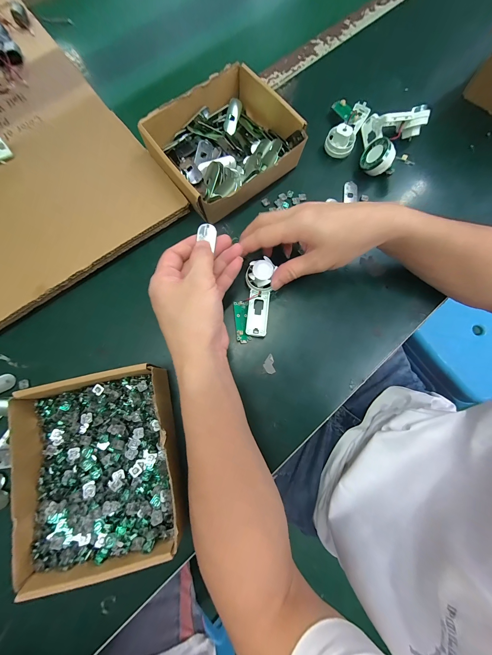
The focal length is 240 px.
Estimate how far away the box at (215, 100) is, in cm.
31.6
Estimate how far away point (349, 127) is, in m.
0.33
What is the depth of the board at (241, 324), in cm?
29.1
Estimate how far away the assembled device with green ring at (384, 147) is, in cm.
33.0
